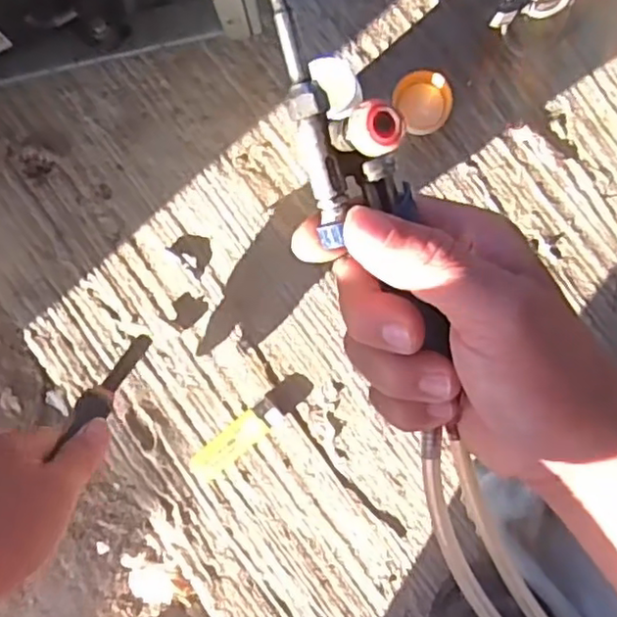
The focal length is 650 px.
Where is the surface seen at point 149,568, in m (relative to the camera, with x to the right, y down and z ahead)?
(-0.134, 0.218, 0.548)

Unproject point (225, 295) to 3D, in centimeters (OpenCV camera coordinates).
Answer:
(-6.9, -1.1, 54.6)

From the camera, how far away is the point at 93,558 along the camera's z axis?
1.835 ft

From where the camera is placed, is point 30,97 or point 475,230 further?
point 30,97

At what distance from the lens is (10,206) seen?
0.561 meters

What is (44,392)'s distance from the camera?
565 mm

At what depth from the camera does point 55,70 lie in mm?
548

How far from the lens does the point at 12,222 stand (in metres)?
0.559

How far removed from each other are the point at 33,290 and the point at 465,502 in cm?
39.4

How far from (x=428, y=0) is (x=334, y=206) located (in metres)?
0.397

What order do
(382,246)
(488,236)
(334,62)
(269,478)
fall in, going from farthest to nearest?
(269,478) > (334,62) > (488,236) > (382,246)

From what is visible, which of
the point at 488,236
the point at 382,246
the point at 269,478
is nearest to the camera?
the point at 382,246

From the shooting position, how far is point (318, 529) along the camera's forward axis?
1.746 ft

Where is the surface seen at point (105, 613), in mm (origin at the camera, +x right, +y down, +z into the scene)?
(-173, 260, 556)

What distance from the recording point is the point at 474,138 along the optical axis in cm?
54.8

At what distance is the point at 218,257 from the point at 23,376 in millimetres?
205

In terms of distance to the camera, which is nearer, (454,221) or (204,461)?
(454,221)

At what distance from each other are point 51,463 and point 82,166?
271mm

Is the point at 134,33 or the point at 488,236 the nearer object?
the point at 488,236

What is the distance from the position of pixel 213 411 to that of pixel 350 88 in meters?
0.276

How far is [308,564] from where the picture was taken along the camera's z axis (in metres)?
0.530

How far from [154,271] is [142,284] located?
1.5 cm

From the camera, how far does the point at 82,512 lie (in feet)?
1.844
